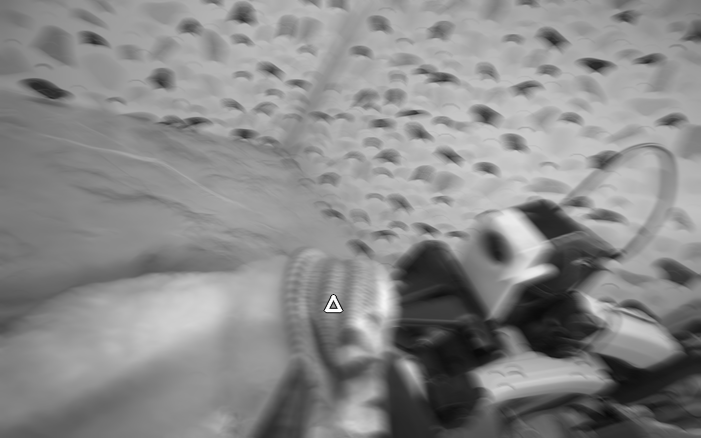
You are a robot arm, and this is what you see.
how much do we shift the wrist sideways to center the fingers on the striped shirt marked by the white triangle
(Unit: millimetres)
Left: 5 mm

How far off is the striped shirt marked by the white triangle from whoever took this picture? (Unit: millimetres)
~135 mm

